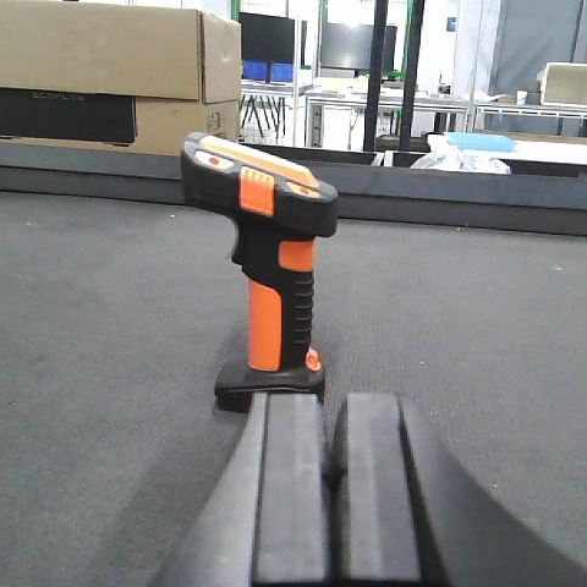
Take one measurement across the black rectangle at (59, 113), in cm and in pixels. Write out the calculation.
Real span ≈ 7.3 cm
Edge pixels: (58, 138), (61, 92)
Apparent span = sqrt((61 - 58)^2 + (138 - 92)^2) = 46 px
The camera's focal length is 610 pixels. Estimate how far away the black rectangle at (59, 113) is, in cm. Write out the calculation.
Distance = focal length * real span / apparent span = 610 * 7.3 / 46 = 96.8 cm
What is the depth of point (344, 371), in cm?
48.8
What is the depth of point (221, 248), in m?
0.772
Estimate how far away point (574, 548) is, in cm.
32.0
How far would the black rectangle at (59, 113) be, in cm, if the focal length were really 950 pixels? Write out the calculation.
Distance = focal length * real span / apparent span = 950 * 7.3 / 46 = 150.8 cm
